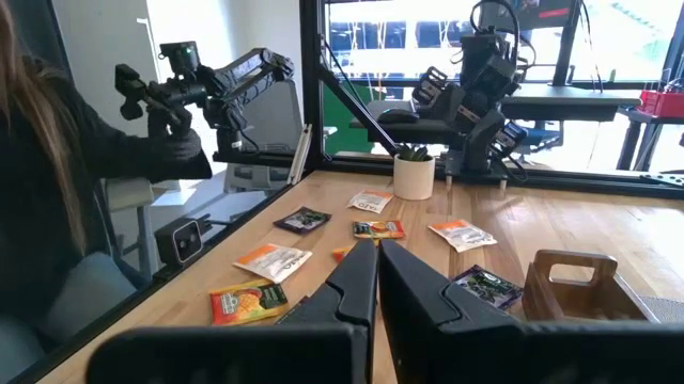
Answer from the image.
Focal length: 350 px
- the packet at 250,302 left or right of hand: left
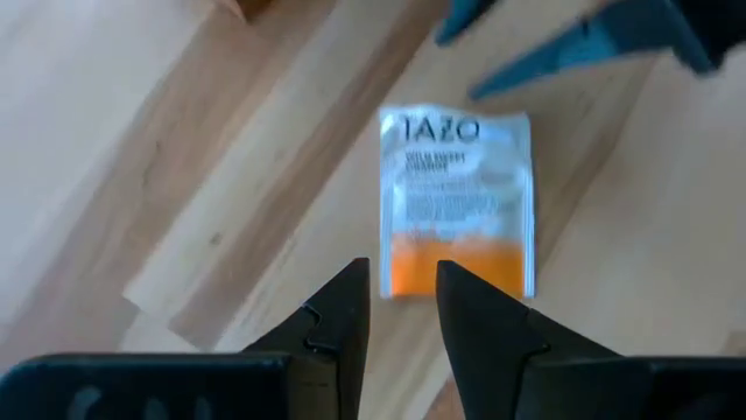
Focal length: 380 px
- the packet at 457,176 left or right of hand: right
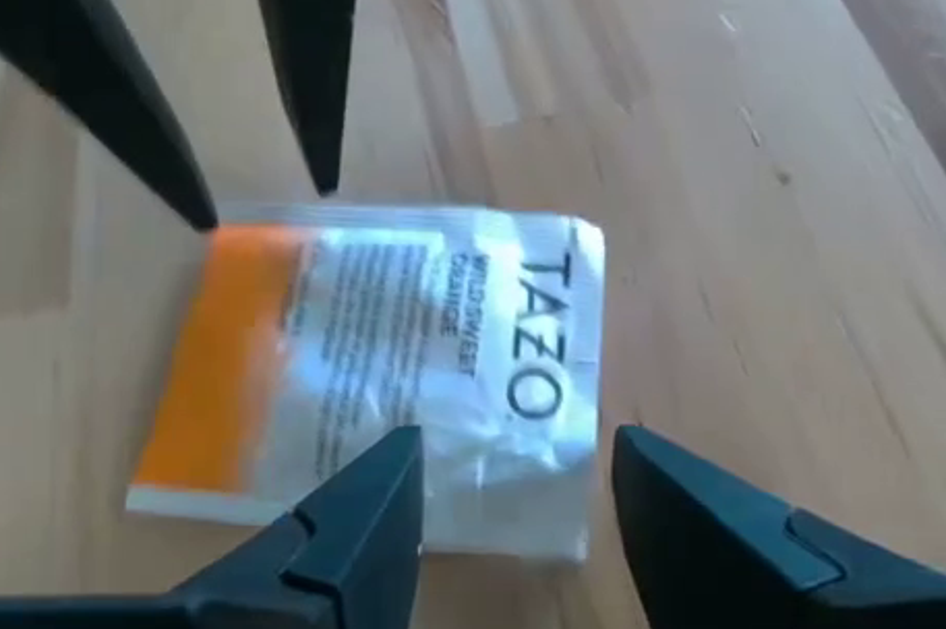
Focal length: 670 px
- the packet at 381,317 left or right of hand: left
